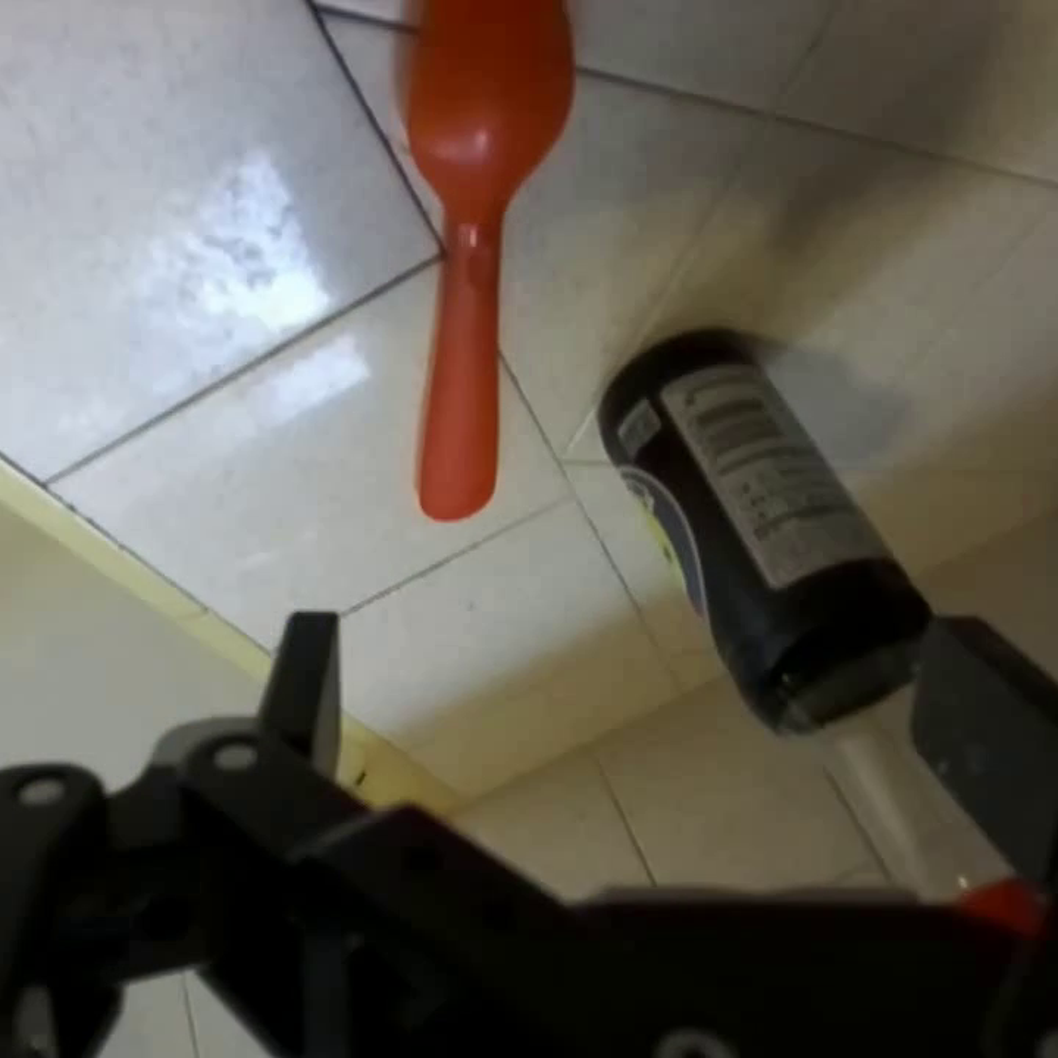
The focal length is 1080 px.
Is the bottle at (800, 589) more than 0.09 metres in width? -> Nope.
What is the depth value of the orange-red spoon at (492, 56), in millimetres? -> 191 millimetres.
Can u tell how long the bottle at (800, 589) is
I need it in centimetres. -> 10.2 centimetres.
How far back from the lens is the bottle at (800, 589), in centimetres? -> 24.0 centimetres.
